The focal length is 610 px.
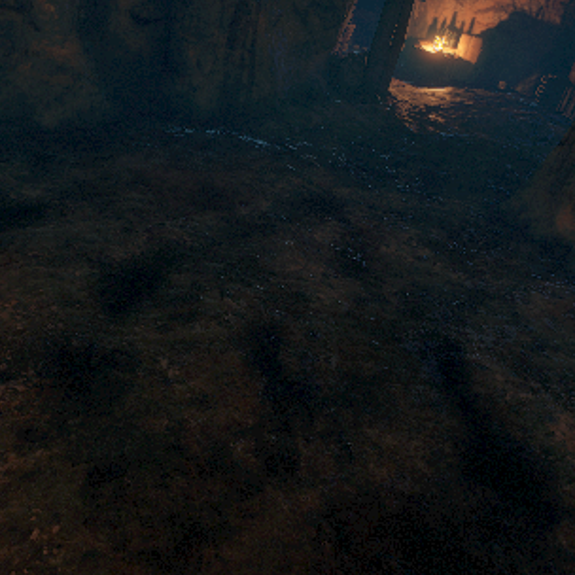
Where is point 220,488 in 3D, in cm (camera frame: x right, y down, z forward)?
(-39, 111, 334)

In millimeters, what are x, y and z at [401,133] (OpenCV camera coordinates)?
(1932, -2698, 10801)

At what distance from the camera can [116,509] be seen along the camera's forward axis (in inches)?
121

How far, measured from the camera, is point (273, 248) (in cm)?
616

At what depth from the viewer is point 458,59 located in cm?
1567

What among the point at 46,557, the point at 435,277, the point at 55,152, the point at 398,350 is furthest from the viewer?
the point at 55,152

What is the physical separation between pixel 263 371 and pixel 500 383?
1867 mm

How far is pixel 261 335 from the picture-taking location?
15.6ft

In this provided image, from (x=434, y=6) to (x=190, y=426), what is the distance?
1587 cm

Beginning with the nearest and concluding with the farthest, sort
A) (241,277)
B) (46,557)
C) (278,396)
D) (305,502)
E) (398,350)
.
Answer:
(46,557) < (305,502) < (278,396) < (398,350) < (241,277)

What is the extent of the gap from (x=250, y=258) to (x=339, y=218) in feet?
5.49

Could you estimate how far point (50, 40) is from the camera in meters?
7.69

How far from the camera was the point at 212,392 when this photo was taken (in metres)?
3.98

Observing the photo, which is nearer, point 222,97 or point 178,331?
point 178,331

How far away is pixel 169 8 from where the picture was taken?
945cm

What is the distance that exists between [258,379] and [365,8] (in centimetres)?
1586

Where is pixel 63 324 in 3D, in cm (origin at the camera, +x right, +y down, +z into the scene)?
(-168, 27, 433)

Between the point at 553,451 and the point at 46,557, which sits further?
the point at 553,451

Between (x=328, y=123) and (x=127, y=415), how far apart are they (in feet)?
26.4

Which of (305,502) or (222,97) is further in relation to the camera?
(222,97)

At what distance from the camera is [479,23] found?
1615 cm

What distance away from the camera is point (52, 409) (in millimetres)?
3554

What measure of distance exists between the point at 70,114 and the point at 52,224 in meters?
2.94
